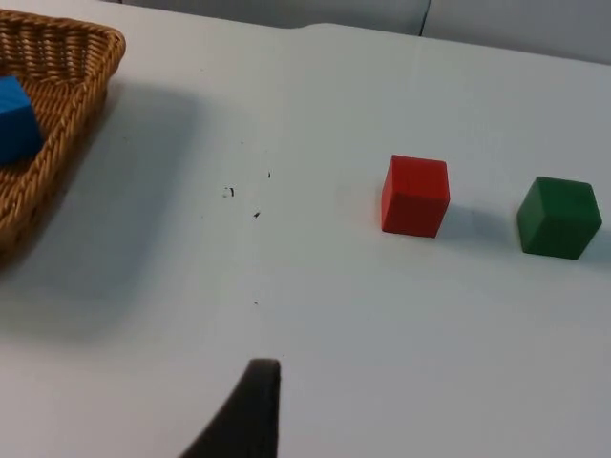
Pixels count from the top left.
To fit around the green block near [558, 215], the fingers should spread 7 cm.
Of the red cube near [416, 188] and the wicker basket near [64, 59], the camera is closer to the red cube.
